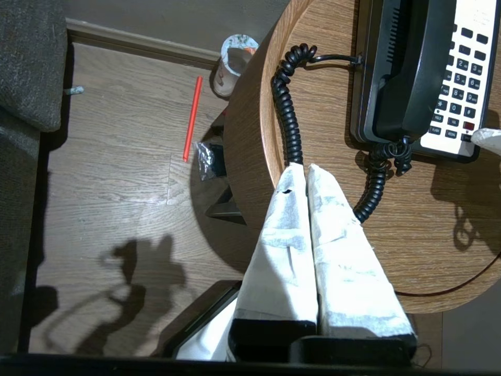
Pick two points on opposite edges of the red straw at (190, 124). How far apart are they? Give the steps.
Actual size: about 24.1 cm
Edge pixels: (184, 161), (200, 75)
Apparent size = sqrt((200 - 184)^2 + (161 - 75)^2) = 87 px
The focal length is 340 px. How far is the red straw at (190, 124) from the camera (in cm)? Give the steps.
Depth = focal length * actual size / apparent size = 340 * 24.1 / 87 = 94.2 cm
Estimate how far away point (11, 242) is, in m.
0.551
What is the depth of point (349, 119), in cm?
35.7
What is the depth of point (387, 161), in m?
0.370
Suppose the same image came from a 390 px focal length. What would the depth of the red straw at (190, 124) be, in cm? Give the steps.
Depth = focal length * actual size / apparent size = 390 * 24.1 / 87 = 108.0 cm
